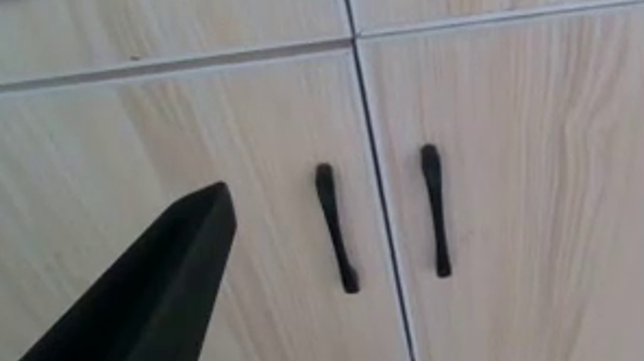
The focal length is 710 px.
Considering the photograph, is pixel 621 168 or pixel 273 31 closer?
pixel 273 31

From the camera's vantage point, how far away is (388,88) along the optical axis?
452mm

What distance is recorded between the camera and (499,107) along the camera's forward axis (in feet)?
1.532

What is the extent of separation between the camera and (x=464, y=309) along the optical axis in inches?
24.77

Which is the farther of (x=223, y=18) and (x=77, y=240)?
(x=77, y=240)

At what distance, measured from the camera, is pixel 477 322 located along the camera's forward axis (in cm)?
64.5

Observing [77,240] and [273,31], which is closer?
[273,31]

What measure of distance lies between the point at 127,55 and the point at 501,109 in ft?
0.751

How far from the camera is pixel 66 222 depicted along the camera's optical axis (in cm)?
53.0

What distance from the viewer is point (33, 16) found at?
41.6 cm

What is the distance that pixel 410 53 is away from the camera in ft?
1.425

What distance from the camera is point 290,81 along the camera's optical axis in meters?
0.447

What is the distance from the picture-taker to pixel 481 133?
0.482m

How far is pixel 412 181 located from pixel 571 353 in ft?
1.050

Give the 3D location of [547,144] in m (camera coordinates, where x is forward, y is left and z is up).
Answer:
(0.491, -0.160, 0.026)

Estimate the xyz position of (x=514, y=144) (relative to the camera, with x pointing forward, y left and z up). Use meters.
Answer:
(0.490, -0.136, 0.026)

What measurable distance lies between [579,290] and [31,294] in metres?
0.451

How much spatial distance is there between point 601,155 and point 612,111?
42 millimetres

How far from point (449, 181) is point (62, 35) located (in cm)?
25.7

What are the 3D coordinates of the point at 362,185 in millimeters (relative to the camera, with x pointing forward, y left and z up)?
(513, -31, -4)

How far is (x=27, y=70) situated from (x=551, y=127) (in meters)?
0.322
